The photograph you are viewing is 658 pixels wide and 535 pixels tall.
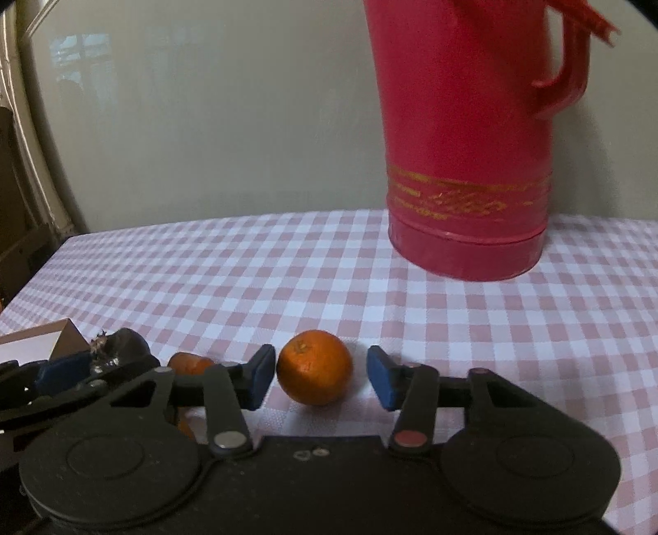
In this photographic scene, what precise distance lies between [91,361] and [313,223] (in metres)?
0.257

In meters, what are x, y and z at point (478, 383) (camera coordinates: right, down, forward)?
(0.046, 0.031, 0.077)

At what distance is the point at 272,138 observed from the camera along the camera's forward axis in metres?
0.343

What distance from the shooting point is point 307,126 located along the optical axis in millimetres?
323

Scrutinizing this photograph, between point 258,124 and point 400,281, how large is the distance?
0.256 metres

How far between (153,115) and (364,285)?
0.393 metres

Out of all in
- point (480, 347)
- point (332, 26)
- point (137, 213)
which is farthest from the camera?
point (137, 213)

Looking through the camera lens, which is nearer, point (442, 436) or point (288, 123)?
point (442, 436)

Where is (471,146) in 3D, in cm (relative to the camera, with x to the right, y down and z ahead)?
(9.5, -8.3, 16.4)

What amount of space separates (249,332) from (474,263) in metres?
0.175

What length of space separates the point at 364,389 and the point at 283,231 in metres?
0.211

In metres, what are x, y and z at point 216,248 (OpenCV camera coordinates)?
(-0.117, -0.033, 0.330)

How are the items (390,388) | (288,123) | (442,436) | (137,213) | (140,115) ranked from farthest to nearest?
(137,213) > (140,115) > (288,123) > (442,436) > (390,388)

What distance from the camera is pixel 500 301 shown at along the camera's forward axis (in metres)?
0.194

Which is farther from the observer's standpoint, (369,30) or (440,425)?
(369,30)

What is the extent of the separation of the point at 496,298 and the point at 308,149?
0.262 metres

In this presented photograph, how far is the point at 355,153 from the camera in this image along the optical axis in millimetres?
328

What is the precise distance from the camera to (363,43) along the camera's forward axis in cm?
24.7

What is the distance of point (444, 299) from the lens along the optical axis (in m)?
0.209

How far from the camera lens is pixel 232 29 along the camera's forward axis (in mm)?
261

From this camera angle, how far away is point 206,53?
0.938 ft

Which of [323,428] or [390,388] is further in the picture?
[323,428]

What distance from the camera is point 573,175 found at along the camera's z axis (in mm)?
254
